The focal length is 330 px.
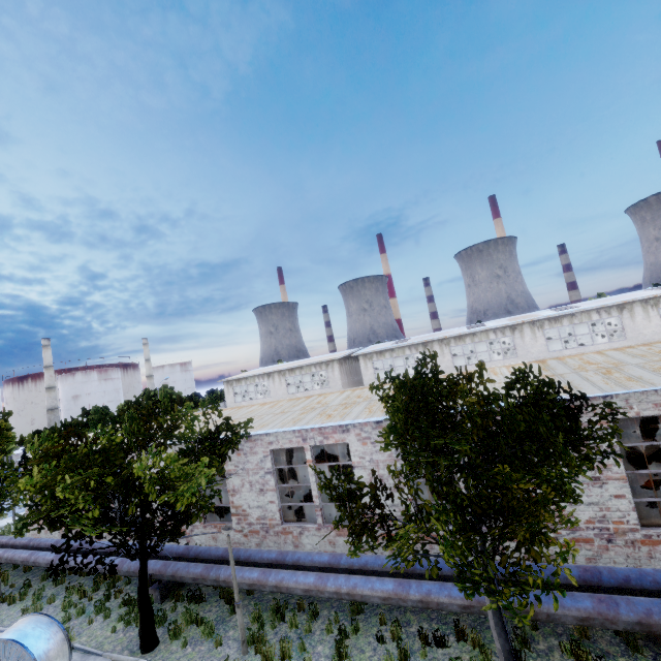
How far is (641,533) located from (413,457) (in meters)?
8.84

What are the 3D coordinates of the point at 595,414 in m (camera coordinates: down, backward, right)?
(1.60, -6.28, 5.03)

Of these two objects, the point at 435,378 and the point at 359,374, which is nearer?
the point at 435,378

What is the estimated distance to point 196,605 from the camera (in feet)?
37.7

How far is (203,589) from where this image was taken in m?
12.4

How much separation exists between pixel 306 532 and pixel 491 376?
1021 centimetres

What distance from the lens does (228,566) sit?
11.2 meters

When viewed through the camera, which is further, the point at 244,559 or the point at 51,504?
the point at 244,559

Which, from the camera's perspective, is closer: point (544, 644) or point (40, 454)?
point (544, 644)

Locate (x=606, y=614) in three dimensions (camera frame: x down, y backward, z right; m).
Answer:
(5.95, -6.94, 5.80)

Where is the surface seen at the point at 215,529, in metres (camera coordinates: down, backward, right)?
(9.18, -15.26, -5.32)

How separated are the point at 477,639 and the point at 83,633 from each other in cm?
1262

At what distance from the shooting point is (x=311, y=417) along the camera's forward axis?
14742 millimetres

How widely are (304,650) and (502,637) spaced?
5279 mm

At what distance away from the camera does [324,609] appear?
33.3ft

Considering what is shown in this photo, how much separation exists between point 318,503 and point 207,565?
14.4 feet

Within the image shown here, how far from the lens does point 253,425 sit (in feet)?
52.3

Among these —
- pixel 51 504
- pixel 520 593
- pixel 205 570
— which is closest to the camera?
pixel 520 593

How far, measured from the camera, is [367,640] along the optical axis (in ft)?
28.7

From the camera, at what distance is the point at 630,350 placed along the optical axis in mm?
13430

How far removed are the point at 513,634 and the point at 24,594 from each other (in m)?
19.1

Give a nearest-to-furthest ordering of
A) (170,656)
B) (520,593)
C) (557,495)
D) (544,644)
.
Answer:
(520,593), (557,495), (544,644), (170,656)

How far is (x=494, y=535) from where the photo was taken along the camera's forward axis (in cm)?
402
